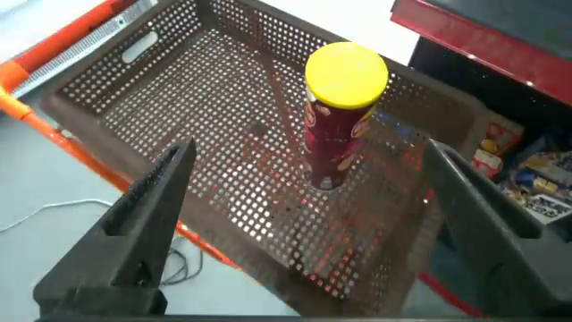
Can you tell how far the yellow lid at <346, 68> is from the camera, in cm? 28.1 cm, roughly.
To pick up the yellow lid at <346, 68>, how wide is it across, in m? Just about 0.076 m.
